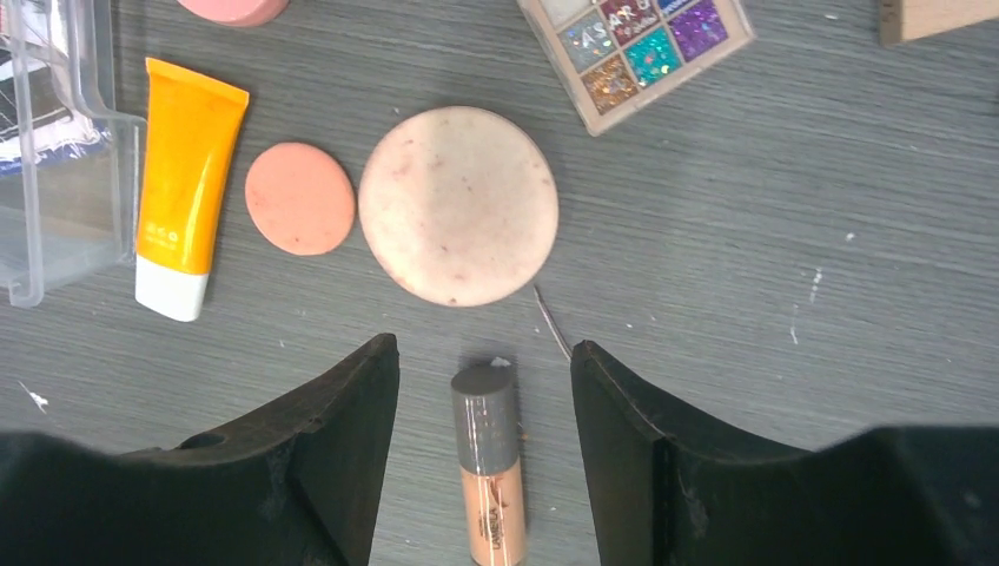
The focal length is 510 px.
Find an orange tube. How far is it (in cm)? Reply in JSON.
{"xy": [196, 105], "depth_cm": 22.3}
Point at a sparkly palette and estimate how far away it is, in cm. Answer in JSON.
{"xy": [626, 46], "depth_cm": 20.3}
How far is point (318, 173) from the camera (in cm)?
23.2
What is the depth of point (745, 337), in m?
0.244
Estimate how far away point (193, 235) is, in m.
0.237
